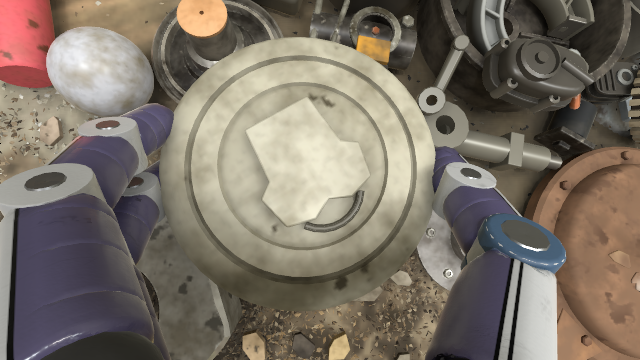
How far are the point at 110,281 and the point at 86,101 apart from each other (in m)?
0.198

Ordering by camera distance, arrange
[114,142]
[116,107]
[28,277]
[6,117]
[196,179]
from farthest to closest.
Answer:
1. [6,117]
2. [116,107]
3. [196,179]
4. [114,142]
5. [28,277]

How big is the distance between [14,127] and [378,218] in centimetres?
29.0

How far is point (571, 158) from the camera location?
0.809 feet

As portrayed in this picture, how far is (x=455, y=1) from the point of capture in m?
0.263

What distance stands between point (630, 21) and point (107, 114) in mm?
406

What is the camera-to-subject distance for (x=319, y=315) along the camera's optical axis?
0.732 feet

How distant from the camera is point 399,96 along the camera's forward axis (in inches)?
4.80

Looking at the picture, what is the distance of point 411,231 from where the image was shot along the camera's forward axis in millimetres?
115

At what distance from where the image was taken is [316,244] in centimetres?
10.9

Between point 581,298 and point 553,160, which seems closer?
point 581,298

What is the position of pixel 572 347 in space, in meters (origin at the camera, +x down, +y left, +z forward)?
(0.129, -0.194, 0.216)

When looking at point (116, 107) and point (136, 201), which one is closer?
point (136, 201)

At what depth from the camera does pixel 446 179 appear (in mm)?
108

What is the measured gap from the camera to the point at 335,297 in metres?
0.109

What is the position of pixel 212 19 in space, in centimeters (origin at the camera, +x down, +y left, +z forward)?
(-10.6, 7.1, 18.6)

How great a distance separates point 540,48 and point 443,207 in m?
0.156

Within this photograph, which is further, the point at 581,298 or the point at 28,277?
the point at 581,298

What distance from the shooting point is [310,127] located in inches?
4.26

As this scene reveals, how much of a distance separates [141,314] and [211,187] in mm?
66

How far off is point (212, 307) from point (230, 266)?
9.0cm

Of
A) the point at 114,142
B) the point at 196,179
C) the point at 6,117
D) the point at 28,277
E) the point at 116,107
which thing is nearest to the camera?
the point at 28,277

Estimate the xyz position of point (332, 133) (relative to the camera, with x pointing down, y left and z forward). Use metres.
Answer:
(-0.018, -0.005, 0.109)
